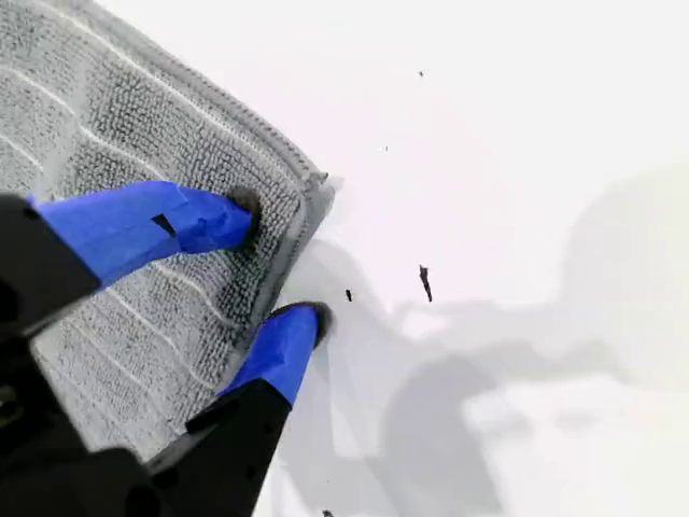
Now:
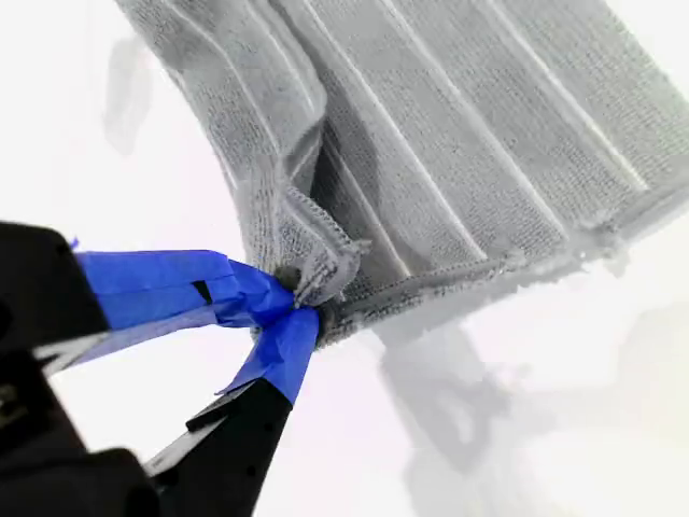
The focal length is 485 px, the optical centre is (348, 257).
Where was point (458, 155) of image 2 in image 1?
out of view
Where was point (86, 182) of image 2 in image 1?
out of view
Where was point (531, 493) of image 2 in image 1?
out of view
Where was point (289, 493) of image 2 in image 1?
out of view
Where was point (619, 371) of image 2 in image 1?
out of view
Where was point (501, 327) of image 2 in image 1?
out of view
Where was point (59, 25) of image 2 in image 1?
out of view
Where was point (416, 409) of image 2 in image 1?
out of view
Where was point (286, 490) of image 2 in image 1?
out of view
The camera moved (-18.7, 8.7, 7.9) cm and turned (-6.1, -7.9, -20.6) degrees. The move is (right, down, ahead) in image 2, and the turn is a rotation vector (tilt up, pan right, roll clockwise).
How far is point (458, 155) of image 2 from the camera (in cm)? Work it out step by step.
Match in image 1: out of view, so can't triangulate
Estimated depth ≈ 16.3 cm
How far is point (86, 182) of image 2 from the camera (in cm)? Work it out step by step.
Match in image 1: out of view, so can't triangulate
Estimated depth ≈ 32.8 cm
